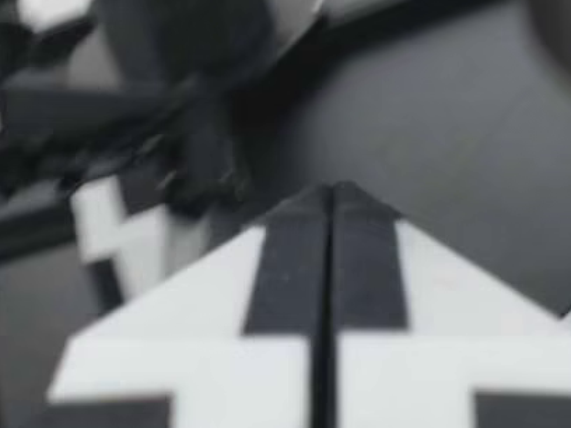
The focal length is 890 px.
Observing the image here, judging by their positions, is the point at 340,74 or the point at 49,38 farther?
the point at 49,38

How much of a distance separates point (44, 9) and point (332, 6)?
32.7 cm

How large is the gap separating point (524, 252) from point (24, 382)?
265mm

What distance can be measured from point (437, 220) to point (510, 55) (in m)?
0.159

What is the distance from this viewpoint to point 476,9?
0.629 metres

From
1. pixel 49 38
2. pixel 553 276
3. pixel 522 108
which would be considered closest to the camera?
pixel 553 276

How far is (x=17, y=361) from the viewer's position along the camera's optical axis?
48.5 centimetres

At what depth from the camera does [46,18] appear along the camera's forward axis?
32.84 inches

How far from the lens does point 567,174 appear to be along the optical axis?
1.534ft

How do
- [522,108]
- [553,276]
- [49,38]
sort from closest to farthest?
[553,276]
[522,108]
[49,38]

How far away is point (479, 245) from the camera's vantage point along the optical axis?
448mm

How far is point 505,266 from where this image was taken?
431 mm

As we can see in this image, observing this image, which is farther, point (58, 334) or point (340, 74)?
point (340, 74)

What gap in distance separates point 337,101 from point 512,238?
0.613 ft

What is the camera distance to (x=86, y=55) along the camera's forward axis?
2.184 feet

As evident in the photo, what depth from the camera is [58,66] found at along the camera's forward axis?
769 mm

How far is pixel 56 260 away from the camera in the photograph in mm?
546

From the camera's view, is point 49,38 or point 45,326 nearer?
point 45,326

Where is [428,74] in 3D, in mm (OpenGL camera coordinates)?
(94, 91, -582)

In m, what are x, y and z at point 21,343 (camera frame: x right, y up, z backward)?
(-0.145, -0.071, -0.495)

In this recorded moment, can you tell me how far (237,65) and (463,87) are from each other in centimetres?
14.6

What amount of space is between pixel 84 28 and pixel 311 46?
0.266 metres

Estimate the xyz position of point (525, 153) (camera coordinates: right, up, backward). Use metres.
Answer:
(0.133, 0.034, -0.491)
